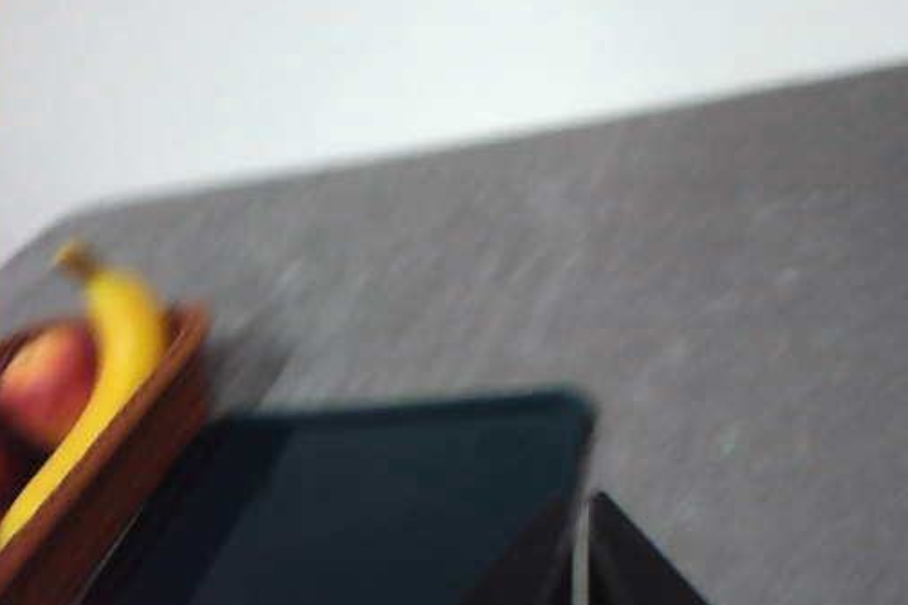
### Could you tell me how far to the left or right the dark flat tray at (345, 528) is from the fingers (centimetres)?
Left: 12.2 cm

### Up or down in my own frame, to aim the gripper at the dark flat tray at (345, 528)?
Down

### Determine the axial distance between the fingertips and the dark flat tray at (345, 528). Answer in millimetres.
Roughly 260 mm

